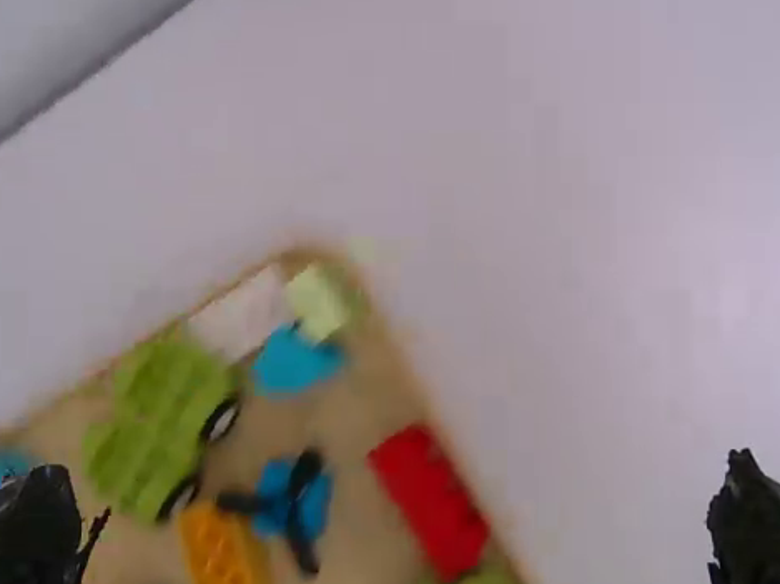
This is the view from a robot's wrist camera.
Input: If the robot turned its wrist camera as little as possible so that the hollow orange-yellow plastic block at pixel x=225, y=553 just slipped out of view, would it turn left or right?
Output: right
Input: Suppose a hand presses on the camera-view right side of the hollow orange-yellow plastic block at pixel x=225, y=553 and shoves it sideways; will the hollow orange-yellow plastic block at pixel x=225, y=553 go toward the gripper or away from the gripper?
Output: away from the gripper
